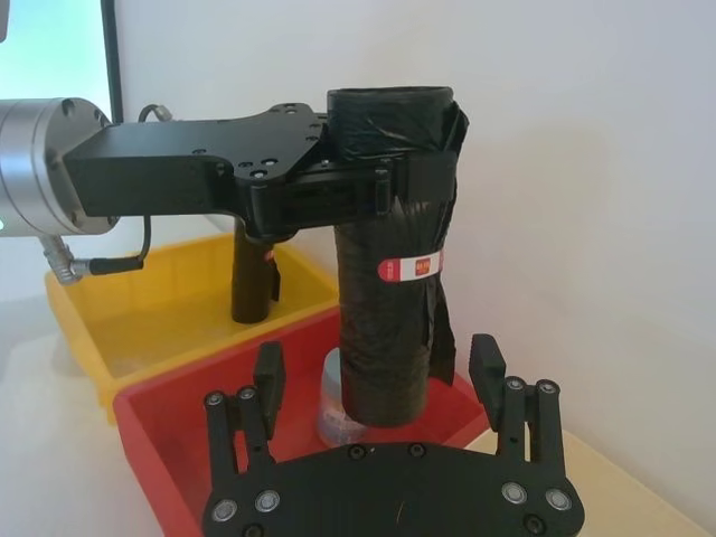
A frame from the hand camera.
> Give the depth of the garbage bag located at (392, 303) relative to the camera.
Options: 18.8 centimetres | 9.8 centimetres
18.8 centimetres
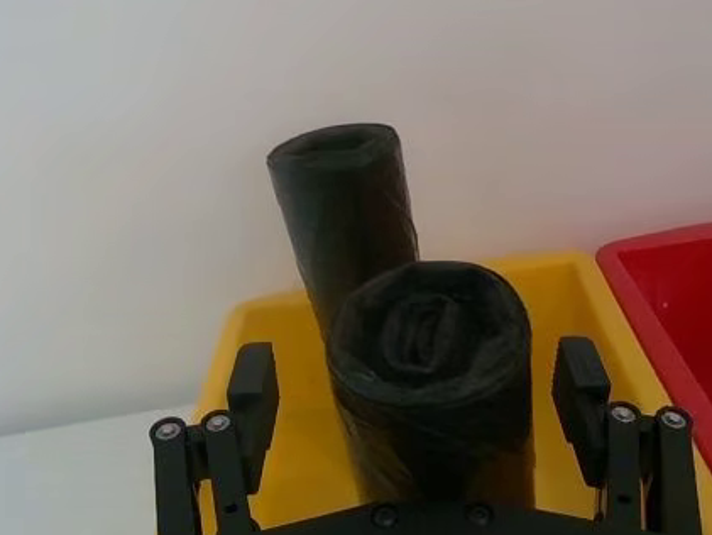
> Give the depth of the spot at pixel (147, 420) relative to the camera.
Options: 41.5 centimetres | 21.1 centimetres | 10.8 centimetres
41.5 centimetres
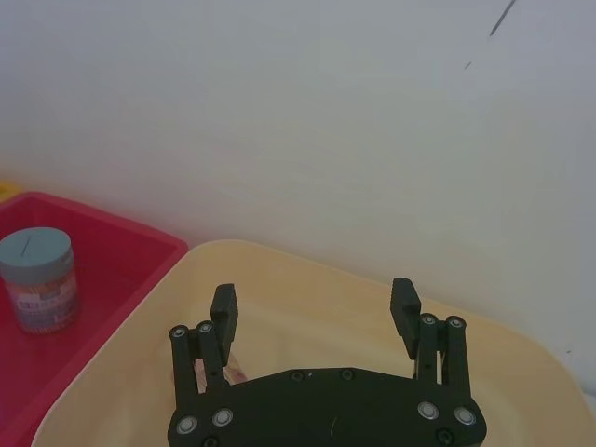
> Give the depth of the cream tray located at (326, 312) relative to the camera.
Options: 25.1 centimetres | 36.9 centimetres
36.9 centimetres
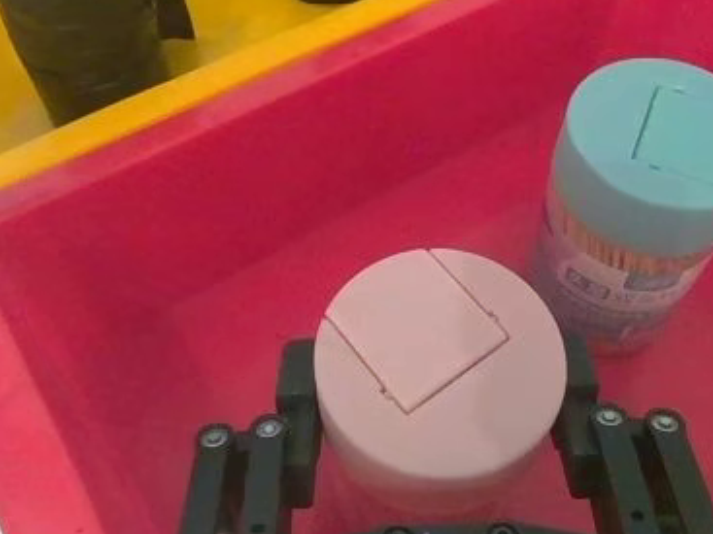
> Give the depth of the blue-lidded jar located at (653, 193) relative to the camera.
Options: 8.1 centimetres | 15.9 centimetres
15.9 centimetres
